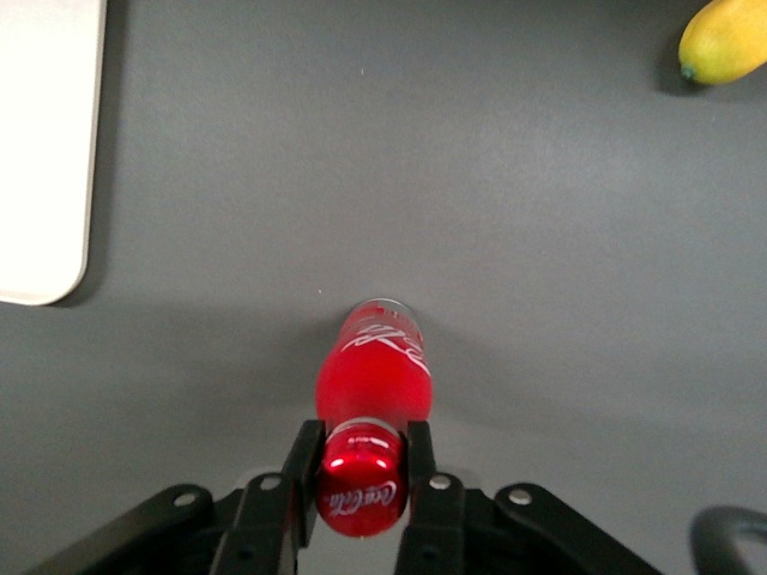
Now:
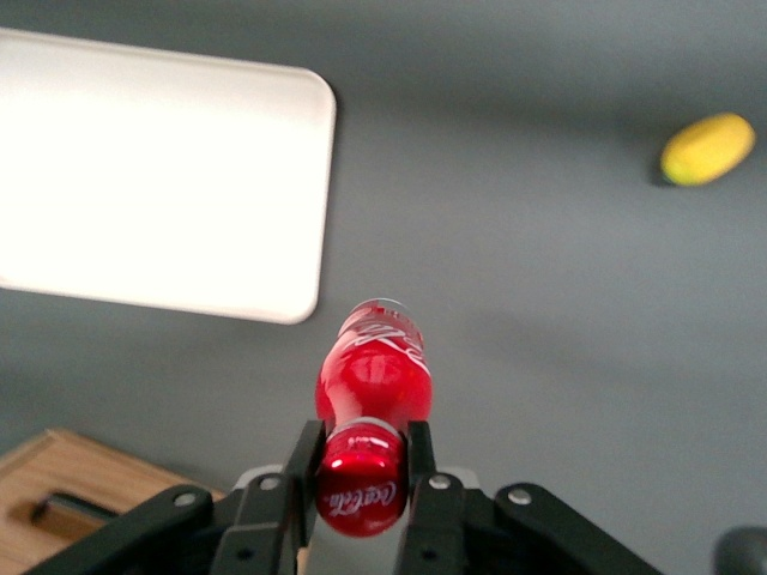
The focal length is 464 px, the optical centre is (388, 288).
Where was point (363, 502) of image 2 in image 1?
moved
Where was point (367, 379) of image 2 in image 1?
moved
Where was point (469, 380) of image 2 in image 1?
hidden
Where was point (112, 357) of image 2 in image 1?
out of view
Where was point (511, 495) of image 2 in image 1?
on the gripper
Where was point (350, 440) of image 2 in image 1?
moved
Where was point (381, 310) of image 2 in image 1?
moved
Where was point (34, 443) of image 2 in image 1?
out of view
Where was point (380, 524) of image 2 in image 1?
moved
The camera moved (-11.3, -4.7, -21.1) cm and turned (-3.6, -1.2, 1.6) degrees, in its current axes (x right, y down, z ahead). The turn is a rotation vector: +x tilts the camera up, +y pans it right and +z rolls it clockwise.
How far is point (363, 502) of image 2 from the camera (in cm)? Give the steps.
Same point in image 1: it moved, so can't triangulate
Estimated depth: about 13.1 cm
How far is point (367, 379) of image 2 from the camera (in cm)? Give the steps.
Same point in image 1: it moved, so can't triangulate
Estimated depth: about 18.0 cm
